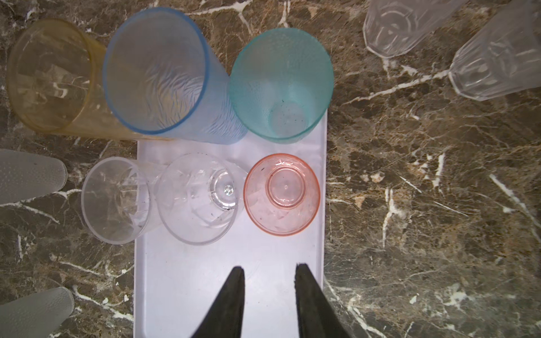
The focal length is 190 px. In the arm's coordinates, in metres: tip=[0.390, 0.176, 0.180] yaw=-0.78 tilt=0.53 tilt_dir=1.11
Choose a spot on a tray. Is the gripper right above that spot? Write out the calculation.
Tray: at (181, 272)
Spot straight below the gripper: (289, 212)
Offset right in the picture ≈ -0.160 m
Offset up in the picture ≈ -0.088 m
Picture right, in the arm's axes = (cos(yaw), sin(yaw)) = (cos(-0.78), sin(-0.78)) = (0.711, -0.703)
Picture up, in the arm's axes = (-sin(yaw), cos(yaw)) = (0.703, 0.711)
Move = offset right * picture right + offset up * picture up = -0.160 * (0.711, -0.703) + (-0.088) * (0.703, 0.711) = (-0.176, 0.050) m
Goal = tip + move = (0.390, 0.176) + (-0.176, 0.050) = (0.214, 0.226) m
Distance to move = sqrt((-0.176)^2 + 0.050^2) = 0.183 m
Lined up (within 0.02 m)? 0.183 >= 0.02, so no
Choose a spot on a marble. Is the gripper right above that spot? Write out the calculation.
Marble: at (432, 207)
Spot straight below the gripper: (289, 212)
Offset right in the picture ≈ 0.173 m
Offset up in the picture ≈ 0.010 m
Picture right, in the arm's axes = (cos(yaw), sin(yaw)) = (cos(-0.78), sin(-0.78)) = (0.711, -0.703)
Picture up, in the arm's axes = (-sin(yaw), cos(yaw)) = (0.703, 0.711)
Move = offset right * picture right + offset up * picture up = 0.173 * (0.711, -0.703) + 0.010 * (0.703, 0.711) = (0.130, -0.115) m
Goal = tip + move = (0.390, 0.176) + (0.130, -0.115) = (0.520, 0.061) m
Distance to move = sqrt(0.130^2 + (-0.115)^2) = 0.174 m
Lined up (within 0.02 m)? 0.174 >= 0.02, so no
